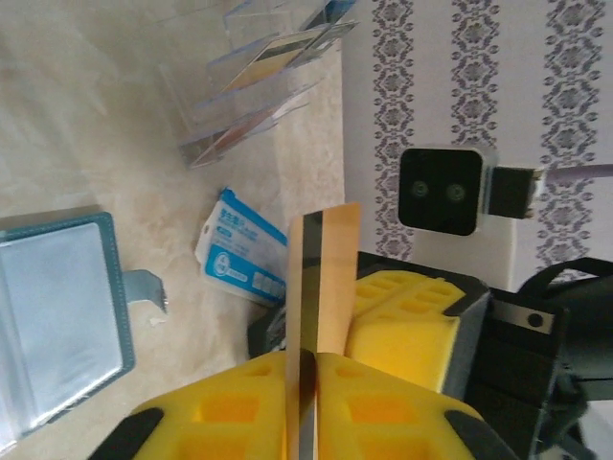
Prompt: Estimate, in the real 3D scene, the distance from the spot at pixel (x=281, y=181) to the spot at pixel (x=404, y=61).
Response: Around 0.377 metres.

Prompt: I'd like the distance from the camera to the spot at pixel (x=72, y=413).
Response: Around 0.212 metres.

Prompt: What's the camera depth reading for the spot at pixel (x=281, y=181)?
Response: Around 0.440 metres.

Prompt: How far is the spot at pixel (x=170, y=39) from me, looking through this camera?
Response: Around 0.274 metres.

Prompt: What's the depth of the spot at pixel (x=204, y=104) in this frame?
Response: Around 0.300 metres.

Prompt: I wonder if the spot at pixel (x=404, y=61) is further away from the camera than the spot at pixel (x=60, y=64).
Response: Yep.

Prompt: How far off is the spot at pixel (x=262, y=270) from whoever took this picture?
Response: Around 0.394 metres.

